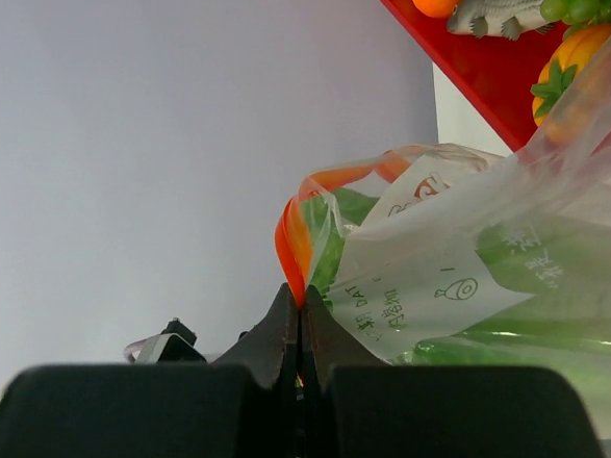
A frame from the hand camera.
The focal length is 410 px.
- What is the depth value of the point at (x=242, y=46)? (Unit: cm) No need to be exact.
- 59 cm.
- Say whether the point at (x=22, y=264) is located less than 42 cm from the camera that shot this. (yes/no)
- No.
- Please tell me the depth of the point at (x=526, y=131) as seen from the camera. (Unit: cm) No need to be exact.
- 33 cm.
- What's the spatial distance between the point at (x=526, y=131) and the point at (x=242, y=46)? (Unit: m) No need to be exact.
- 0.42 m.
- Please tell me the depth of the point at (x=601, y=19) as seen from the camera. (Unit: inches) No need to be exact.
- 11 in.
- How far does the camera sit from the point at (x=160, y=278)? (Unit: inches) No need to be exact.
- 26 in.
